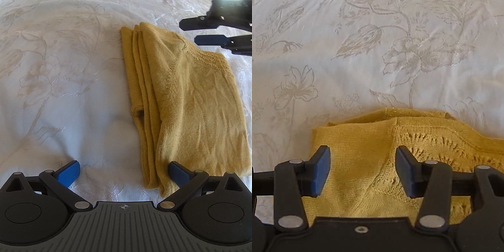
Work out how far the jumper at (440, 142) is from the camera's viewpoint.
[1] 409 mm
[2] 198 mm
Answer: [2] 198 mm
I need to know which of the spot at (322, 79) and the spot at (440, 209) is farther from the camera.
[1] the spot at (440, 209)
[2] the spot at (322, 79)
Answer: [2] the spot at (322, 79)
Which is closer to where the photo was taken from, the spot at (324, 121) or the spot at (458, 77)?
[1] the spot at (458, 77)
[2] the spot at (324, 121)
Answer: [1] the spot at (458, 77)
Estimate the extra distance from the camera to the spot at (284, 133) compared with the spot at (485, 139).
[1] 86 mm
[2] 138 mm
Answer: [1] 86 mm
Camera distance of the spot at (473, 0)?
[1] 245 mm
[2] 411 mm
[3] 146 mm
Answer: [1] 245 mm
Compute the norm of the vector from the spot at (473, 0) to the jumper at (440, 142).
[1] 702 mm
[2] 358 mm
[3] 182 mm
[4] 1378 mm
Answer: [3] 182 mm
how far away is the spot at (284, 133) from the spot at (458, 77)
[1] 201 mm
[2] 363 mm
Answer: [1] 201 mm
